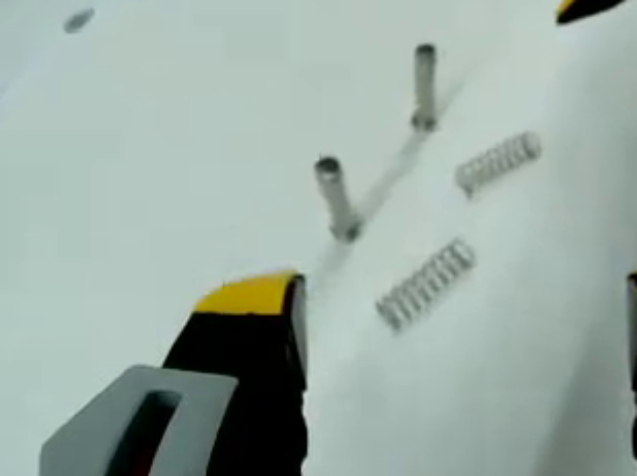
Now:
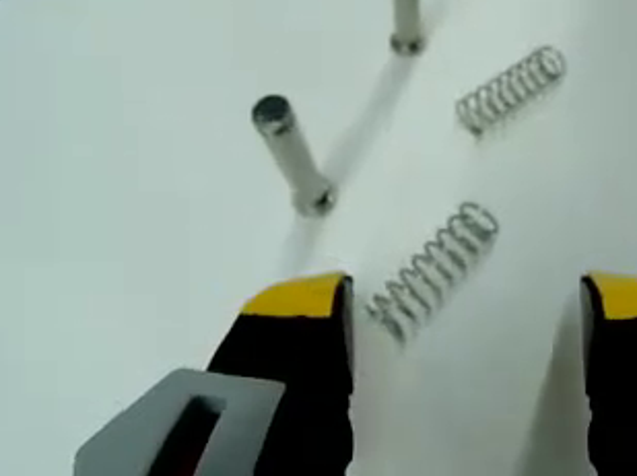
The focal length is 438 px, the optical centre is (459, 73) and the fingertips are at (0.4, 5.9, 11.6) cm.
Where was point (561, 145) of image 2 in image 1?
[531, 206]
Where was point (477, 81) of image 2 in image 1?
[473, 154]
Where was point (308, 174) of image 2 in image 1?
[344, 211]
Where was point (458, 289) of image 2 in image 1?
[442, 300]
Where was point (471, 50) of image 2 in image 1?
[474, 126]
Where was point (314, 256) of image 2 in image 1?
[342, 268]
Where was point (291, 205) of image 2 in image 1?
[329, 231]
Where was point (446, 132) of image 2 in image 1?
[446, 189]
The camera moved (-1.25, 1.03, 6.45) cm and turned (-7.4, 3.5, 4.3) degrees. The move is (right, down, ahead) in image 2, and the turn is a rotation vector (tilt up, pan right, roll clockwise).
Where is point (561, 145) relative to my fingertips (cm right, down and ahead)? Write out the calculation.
In image 1: (531, 206)
Lens distortion: small
Without the rotation = (531, 206) rotated by (7.4, -3.5, -4.3) degrees = (509, 141)
Parallax in x = 509 − 561 = -52 px
Pixels from centre = 509 − 459 = 50 px
Depth = (focal length × move right − pixels from centre × move ahead) / parallax = (438 × (-1.25) − 50 × 6.45) / (-52) = (-547.5 − 322.5) / (-52) = -870 / (-52) = 16.7 cm
Right of the camera = (x − centre x) × depth / focal length = (561 − 459) × 16.7 / 438 = 3.9 cm
Down from the camera = (y − centre y) × depth / focal length = (145 − 73) × 16.7 / 438 = 2.7 cm
From the fingertips = (right, down, depth) − fingertips = (3.9, 2.7, 16.7) − (0.4, 5.9, 11.6) = (3.5, -3.2, 5.1) cm
Between the fingers? no
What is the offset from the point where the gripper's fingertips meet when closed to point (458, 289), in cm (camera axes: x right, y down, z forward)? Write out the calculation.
In image 1: (442, 300)
Lens distortion: too large to triangulate
Depth by eye ≈ 13.5 cm
Right of the camera ≈ 0.0 cm
Down from the camera ≈ 7.3 cm
From the fingertips = (right, down, depth) − fingertips = (0.0, 7.3, 13.5) − (0.4, 5.9, 11.6) = (-0.4, 1.4, 1.9) cm
Between the fingers? no
